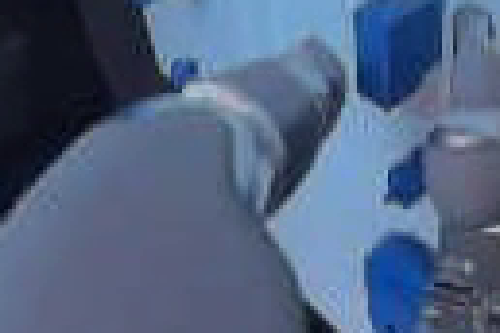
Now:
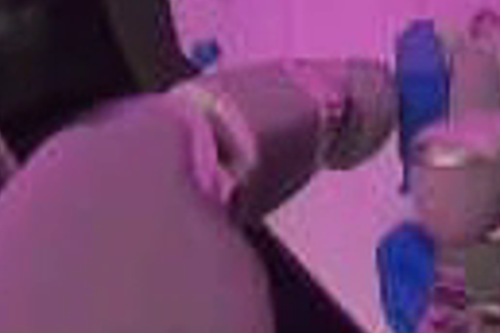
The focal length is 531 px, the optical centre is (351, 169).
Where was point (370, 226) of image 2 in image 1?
[358, 235]
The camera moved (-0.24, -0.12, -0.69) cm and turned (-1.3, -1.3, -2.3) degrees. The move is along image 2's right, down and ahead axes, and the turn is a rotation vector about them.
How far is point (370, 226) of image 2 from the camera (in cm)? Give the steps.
In image 1: (358, 235)
Lens distortion: too large to triangulate
Depth by eye ≈ 26.0 cm
